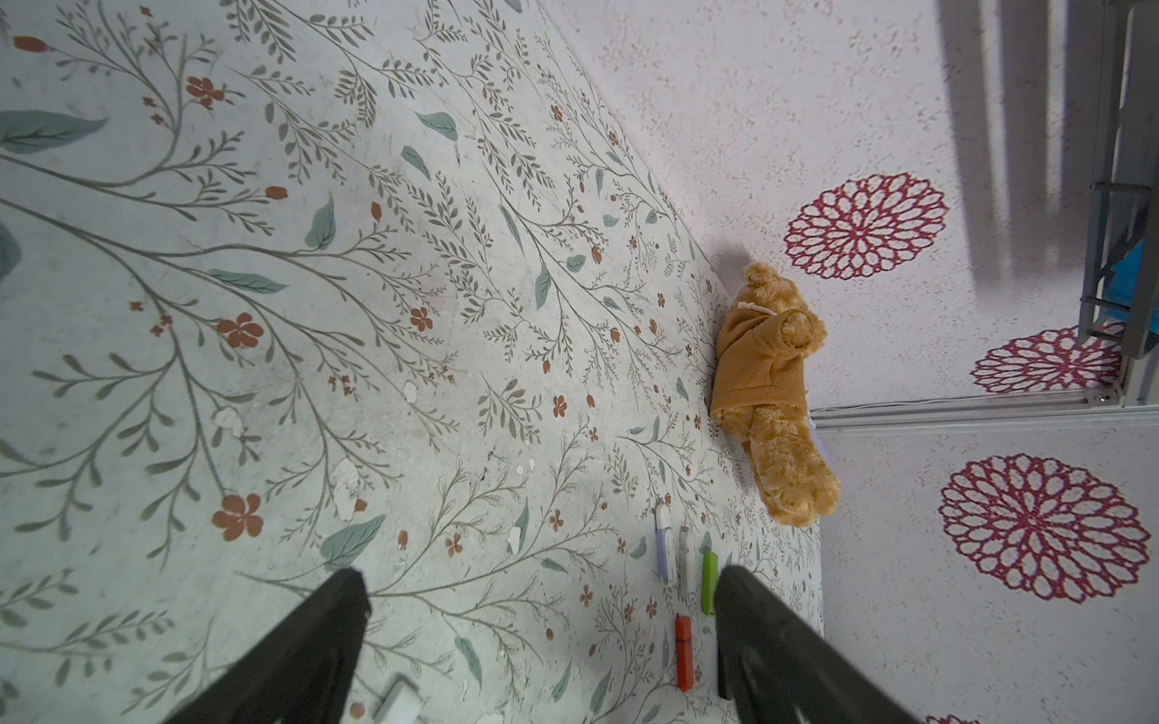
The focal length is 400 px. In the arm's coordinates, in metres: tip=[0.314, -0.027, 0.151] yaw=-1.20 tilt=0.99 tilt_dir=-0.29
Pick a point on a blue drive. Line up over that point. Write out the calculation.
Blue drive: at (663, 555)
Spot straight below the gripper: (344, 528)
Gap right in the image: about 0.291 m
Gap up in the image: about -0.049 m
Image right, in the arm's axes = (cos(yaw), sin(yaw)) = (cos(-1.20), sin(-1.20)) = (0.362, -0.932)
Image up, in the arm's axes = (-sin(yaw), cos(yaw)) = (0.932, 0.362)
Move = gap right * image right + gap up * image up = 0.291 * (0.362, -0.932) + (-0.049) * (0.932, 0.362) = (0.060, -0.289) m
New position = tip + move = (0.314, -0.027) + (0.060, -0.289) = (0.374, -0.316) m
Length of the move = sqrt(0.060^2 + (-0.289)^2) = 0.295 m
Lined up before the move (within 0.02 m)? 0.295 >= 0.02, so no
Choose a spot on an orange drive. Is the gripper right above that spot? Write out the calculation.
Orange drive: at (684, 651)
Spot straight below the gripper: (344, 528)
Gap right in the image: about 0.322 m
Gap up in the image: about -0.133 m
Image right, in the arm's axes = (cos(yaw), sin(yaw)) = (cos(-1.20), sin(-1.20)) = (0.362, -0.932)
Image up, in the arm's axes = (-sin(yaw), cos(yaw)) = (0.932, 0.362)
Move = gap right * image right + gap up * image up = 0.322 * (0.362, -0.932) + (-0.133) * (0.932, 0.362) = (-0.007, -0.348) m
New position = tip + move = (0.314, -0.027) + (-0.007, -0.348) = (0.307, -0.375) m
Length of the move = sqrt((-0.007)^2 + (-0.348)^2) = 0.348 m
Lined up (within 0.02 m)? 0.348 >= 0.02, so no
